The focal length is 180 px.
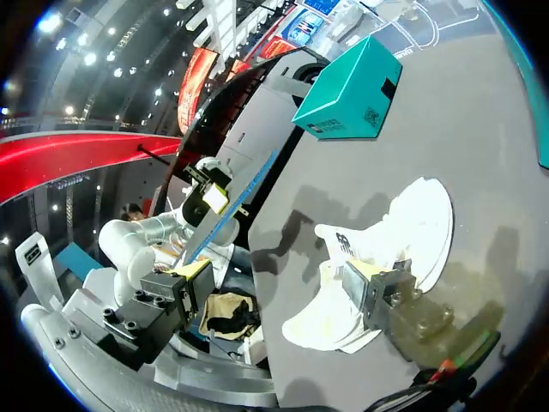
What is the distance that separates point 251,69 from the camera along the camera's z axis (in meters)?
2.208

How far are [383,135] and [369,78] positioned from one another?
0.498 ft

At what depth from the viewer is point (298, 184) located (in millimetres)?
723

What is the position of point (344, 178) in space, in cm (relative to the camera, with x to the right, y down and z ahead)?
(18.0, -5.1, 45.6)

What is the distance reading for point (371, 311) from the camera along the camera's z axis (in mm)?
70

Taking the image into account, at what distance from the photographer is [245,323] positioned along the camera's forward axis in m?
1.428

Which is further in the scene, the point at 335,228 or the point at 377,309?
the point at 335,228

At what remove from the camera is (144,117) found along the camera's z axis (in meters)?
4.585

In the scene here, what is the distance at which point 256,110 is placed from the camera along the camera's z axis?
7.777 feet

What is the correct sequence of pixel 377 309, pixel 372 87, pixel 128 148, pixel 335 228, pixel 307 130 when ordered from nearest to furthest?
pixel 377 309 < pixel 335 228 < pixel 372 87 < pixel 307 130 < pixel 128 148

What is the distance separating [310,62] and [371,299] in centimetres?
315.9

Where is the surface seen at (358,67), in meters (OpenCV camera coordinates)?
(0.202, -0.320, 0.326)

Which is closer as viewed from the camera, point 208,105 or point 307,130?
point 307,130

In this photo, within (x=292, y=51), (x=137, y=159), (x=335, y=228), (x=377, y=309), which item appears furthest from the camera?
(x=137, y=159)

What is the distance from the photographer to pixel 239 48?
4.672m

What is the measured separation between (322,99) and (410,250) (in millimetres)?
696

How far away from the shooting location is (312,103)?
66.5 centimetres

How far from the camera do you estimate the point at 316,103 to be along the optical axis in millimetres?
668

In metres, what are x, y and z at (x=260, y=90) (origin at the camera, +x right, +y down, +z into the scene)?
(-0.233, -1.557, 2.297)

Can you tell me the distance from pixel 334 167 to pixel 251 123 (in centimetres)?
218.0

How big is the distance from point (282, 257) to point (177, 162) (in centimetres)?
246.9

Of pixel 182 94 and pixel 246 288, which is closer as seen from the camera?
pixel 246 288

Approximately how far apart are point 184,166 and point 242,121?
1.073 meters
